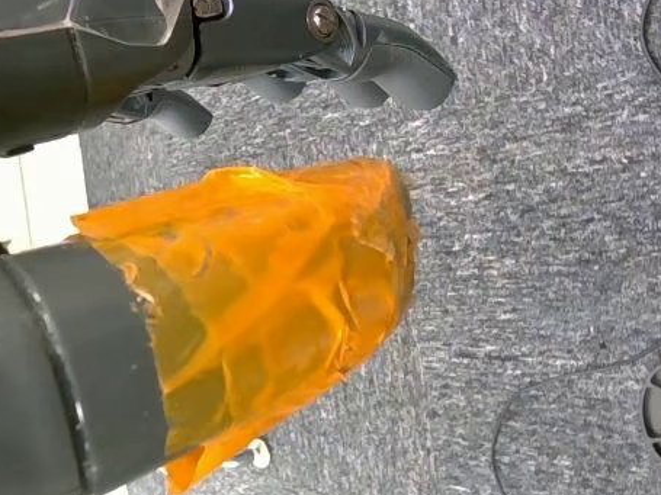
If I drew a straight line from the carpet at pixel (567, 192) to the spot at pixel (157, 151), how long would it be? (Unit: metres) Approximately 0.711 m
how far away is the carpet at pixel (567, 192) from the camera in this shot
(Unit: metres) Approximately 0.628 m
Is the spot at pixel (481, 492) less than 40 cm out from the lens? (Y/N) N
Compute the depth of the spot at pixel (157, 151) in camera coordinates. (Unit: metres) Approximately 1.083 m
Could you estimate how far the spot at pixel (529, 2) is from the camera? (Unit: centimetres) Approximately 62.8 cm
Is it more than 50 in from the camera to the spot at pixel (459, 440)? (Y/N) N
